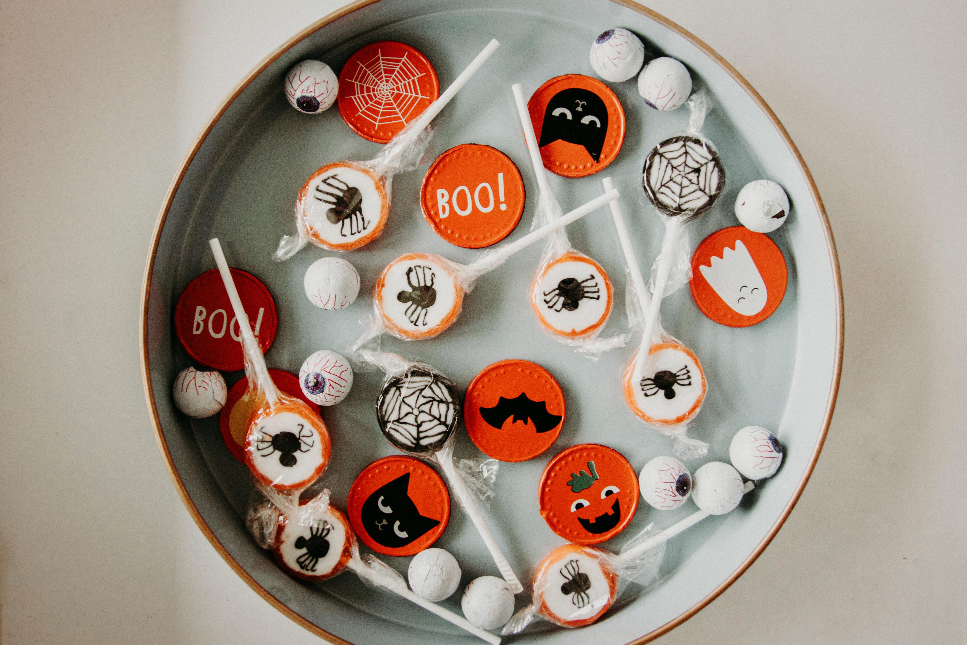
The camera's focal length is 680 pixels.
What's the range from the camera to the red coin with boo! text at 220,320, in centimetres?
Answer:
around 24.3cm
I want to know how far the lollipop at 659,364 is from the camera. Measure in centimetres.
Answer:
around 24.8cm
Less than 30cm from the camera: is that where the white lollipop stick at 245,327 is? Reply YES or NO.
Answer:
YES
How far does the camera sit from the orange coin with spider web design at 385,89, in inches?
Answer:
around 9.7in
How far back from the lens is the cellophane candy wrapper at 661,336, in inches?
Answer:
around 9.9in
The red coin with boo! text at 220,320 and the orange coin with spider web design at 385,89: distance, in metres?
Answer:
around 0.103m
